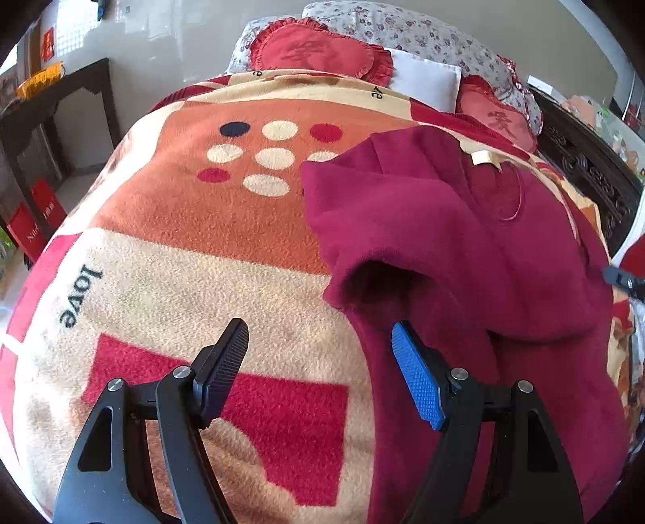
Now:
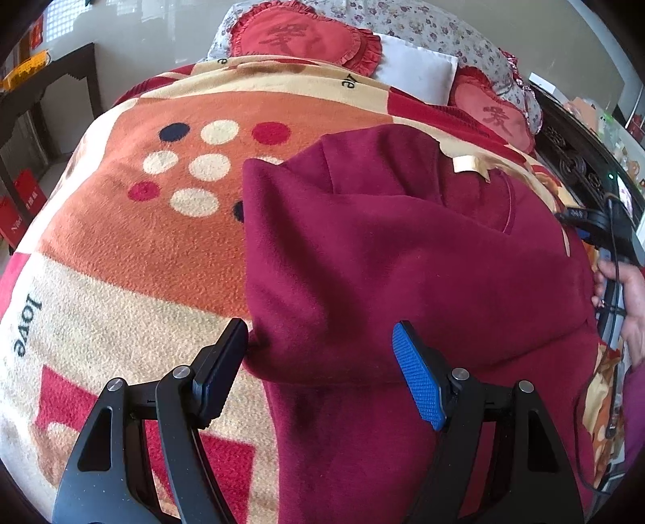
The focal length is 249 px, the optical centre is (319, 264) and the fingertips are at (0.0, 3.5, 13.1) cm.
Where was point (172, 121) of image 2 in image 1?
[230, 120]
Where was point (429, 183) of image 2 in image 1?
[458, 172]
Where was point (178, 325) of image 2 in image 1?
[267, 282]
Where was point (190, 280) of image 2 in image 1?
[274, 245]
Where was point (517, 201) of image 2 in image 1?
[525, 187]
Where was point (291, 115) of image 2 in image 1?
[340, 119]
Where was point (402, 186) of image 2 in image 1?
[437, 172]
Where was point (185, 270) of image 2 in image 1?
[269, 237]
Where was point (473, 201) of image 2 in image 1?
[491, 188]
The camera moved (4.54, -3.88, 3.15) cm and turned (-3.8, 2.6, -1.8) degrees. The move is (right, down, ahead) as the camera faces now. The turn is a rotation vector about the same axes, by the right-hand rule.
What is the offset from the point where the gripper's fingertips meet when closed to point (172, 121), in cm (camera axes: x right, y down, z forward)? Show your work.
Match in image 1: (230, 120)
Lens distortion: too large to triangulate
Depth by eye ≈ 20.0 cm
Right of the camera ≈ -15.7 cm
Down from the camera ≈ -15.3 cm
Offset = (right, down, depth) - fingertips = (-15.7, -15.3, 20.0) - (0.0, 3.5, 13.1) = (-15.7, -18.8, 6.9) cm
Is that point where the fingertips would close? no
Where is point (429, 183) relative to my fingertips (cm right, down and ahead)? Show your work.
Match in image 1: (458, 172)
Lens distortion: too large to triangulate
Depth by eye ≈ 19.1 cm
Right of the camera ≈ 9.5 cm
Down from the camera ≈ -6.9 cm
Offset = (right, down, depth) - fingertips = (9.5, -6.9, 19.1) - (0.0, 3.5, 13.1) = (9.5, -10.4, 6.0) cm
Is that point where the fingertips would close? no
